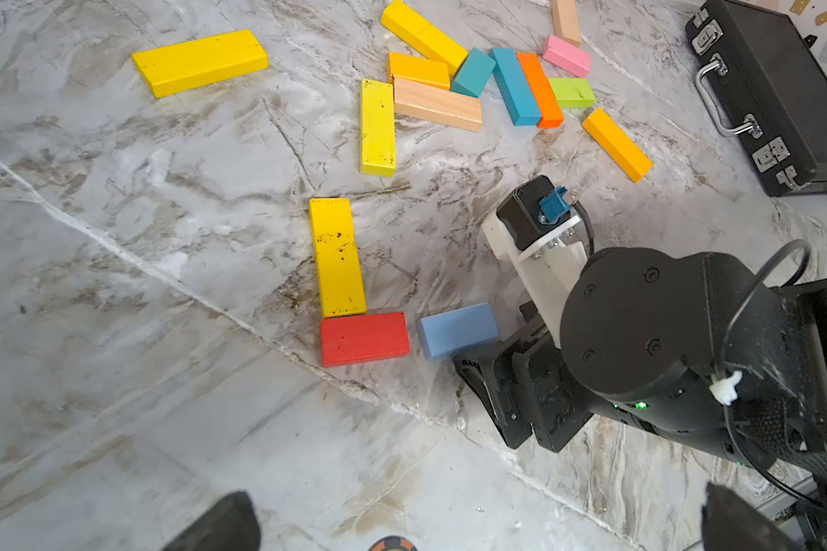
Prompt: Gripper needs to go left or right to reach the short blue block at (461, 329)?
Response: Left

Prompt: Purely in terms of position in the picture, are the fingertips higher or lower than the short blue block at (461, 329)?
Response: Lower

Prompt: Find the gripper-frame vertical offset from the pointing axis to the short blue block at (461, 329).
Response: Down: 115 mm

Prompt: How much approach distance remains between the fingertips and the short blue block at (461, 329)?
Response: Approximately 224 mm

